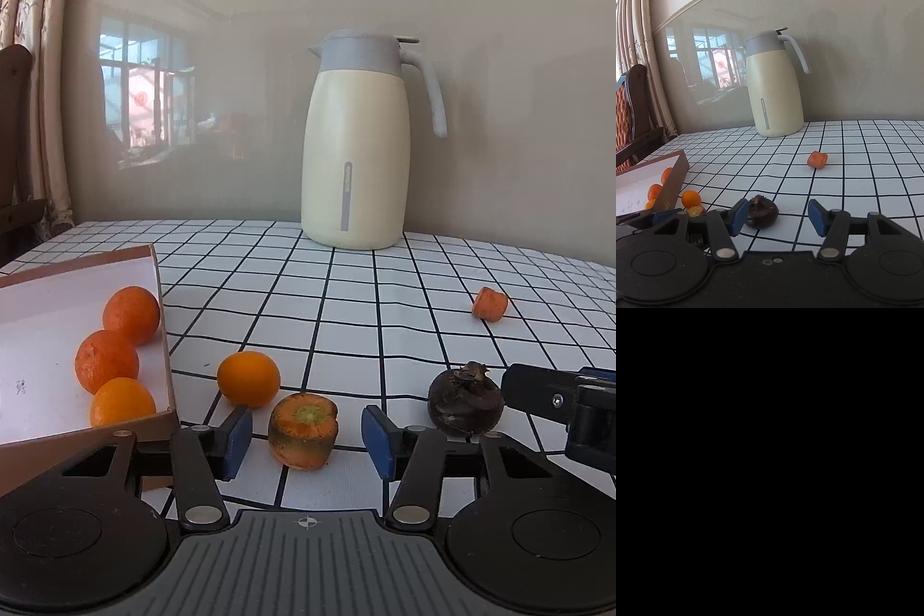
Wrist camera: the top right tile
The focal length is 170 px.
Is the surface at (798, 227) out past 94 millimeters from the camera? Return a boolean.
true
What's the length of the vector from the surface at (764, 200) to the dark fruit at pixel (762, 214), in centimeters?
2.0 centimeters
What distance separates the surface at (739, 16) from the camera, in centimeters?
44.5 centimeters
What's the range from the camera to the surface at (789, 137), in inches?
16.9 inches
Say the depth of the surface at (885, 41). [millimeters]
337 millimeters
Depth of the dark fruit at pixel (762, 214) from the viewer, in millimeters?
186 millimeters
